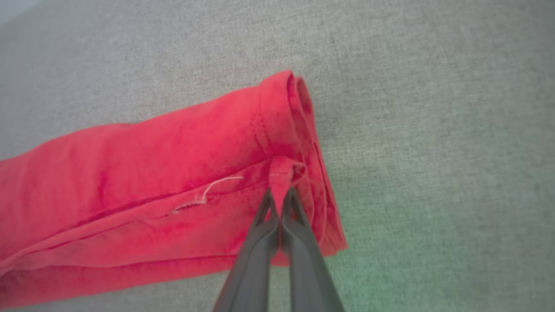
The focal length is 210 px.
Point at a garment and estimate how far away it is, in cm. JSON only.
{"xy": [130, 173], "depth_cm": 11.9}
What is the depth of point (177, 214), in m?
0.112
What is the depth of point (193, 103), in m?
0.140
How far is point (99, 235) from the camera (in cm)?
11.9
